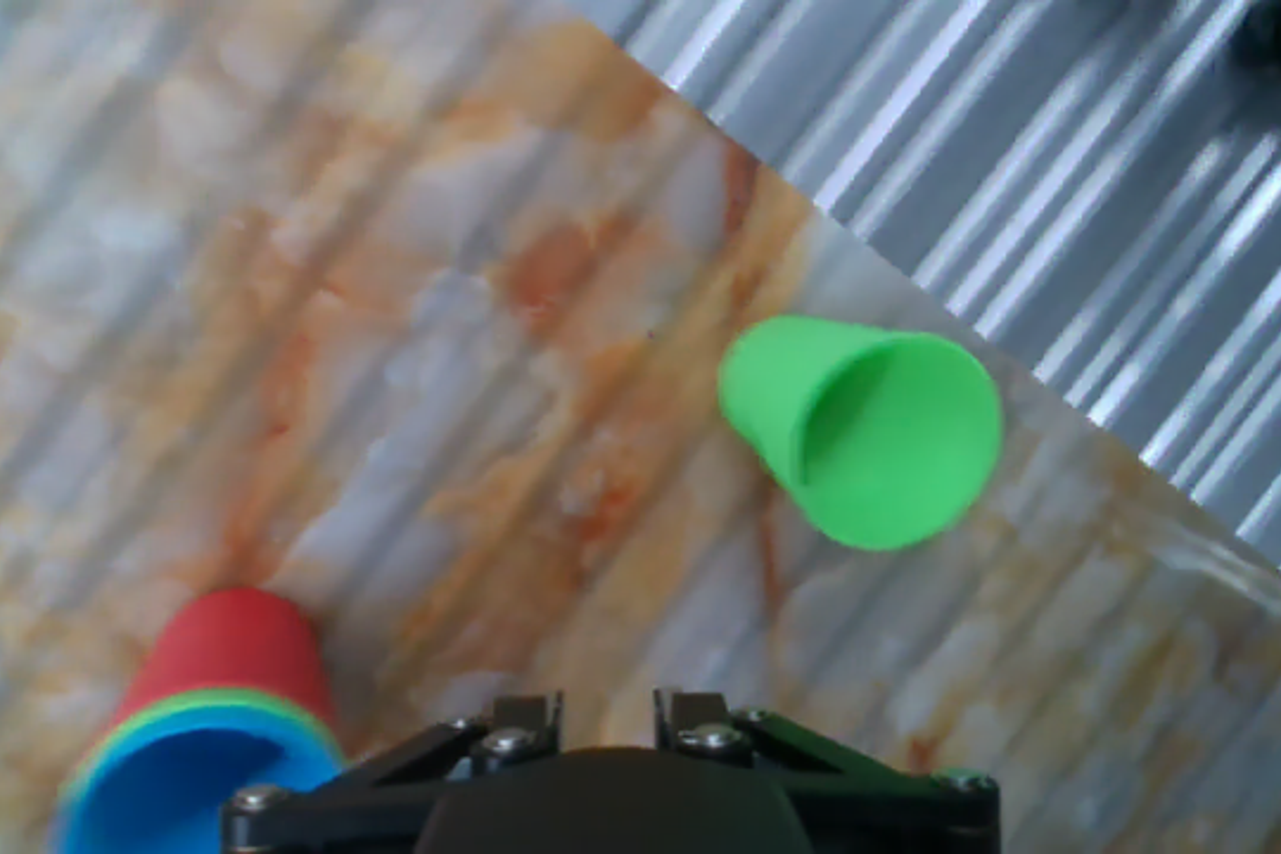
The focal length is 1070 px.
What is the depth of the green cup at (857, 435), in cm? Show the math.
Real size ≈ 9.8 cm
Edge pixels: (727, 417), (997, 456)
Size in the image = √((997 − 727)² + (456 − 417)²) = 273 px
Depth = focal length × real size / size in the image = 1070 × 9.8 / 273 = 38.4 cm
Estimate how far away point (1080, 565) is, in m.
0.505
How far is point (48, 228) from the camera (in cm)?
34.7
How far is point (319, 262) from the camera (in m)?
0.373
